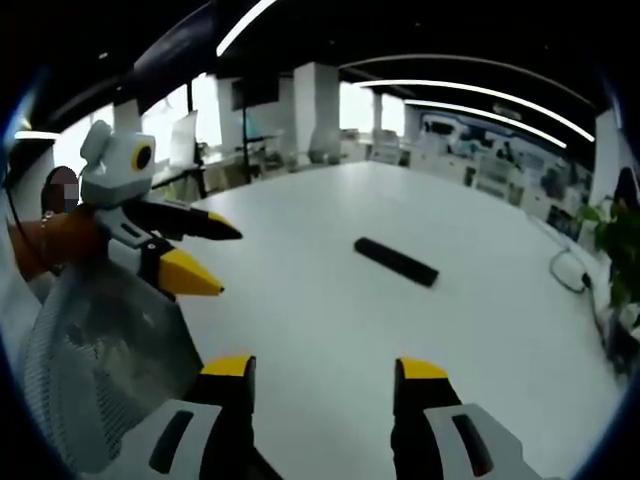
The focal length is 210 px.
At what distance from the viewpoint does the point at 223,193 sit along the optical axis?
2.236ft

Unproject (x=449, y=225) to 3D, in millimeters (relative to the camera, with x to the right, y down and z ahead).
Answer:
(316, -74, 455)

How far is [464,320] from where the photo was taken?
0.741 ft

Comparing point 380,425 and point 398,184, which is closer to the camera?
point 380,425

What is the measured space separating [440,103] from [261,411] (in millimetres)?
4862

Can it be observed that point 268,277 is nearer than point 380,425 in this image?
No

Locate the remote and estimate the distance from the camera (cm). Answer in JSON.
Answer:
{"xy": [396, 261], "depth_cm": 31.9}

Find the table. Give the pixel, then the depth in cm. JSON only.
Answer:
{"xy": [320, 320], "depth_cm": 24.2}

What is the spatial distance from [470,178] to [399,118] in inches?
101.47

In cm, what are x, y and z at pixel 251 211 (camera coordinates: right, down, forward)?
(-18.5, -11.4, 52.2)

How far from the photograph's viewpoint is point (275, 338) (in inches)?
8.61

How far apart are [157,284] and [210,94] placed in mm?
3388

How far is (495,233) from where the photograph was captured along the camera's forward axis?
0.432m

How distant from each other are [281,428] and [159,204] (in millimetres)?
243

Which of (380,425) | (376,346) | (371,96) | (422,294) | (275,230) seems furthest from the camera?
(371,96)

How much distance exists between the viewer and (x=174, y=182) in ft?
2.318

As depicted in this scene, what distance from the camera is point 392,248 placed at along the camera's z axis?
1.205 feet

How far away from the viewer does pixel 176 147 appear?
0.686m

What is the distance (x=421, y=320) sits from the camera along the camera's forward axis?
23.4 cm
